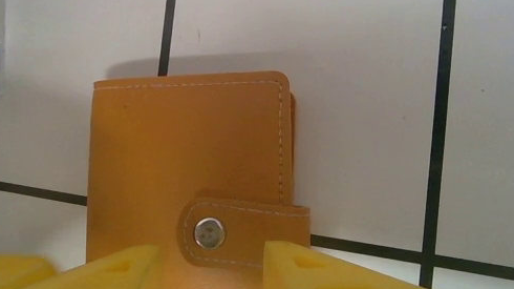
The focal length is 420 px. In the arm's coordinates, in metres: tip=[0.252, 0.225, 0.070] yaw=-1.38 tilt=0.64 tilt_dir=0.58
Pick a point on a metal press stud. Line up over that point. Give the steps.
Metal press stud: at (209, 230)
Spot straight below the gripper: (243, 236)
Offset right in the image: about -0.010 m
Offset up in the image: about 0.002 m
Image right, in the arm's axes = (cos(yaw), sin(yaw)) = (cos(-1.38), sin(-1.38)) = (0.190, -0.982)
Image up, in the arm's axes = (-sin(yaw), cos(yaw)) = (0.982, 0.190)
Move = offset right * image right + offset up * image up = -0.010 * (0.190, -0.982) + 0.002 * (0.982, 0.190) = (0.000, 0.010) m
Goal = tip + move = (0.252, 0.225) + (0.000, 0.010) = (0.252, 0.235) m
Length of the move = sqrt(0.000^2 + 0.010^2) = 0.010 m
Lined up to begin with (within 0.02 m)? 0.010 < 0.02, so yes
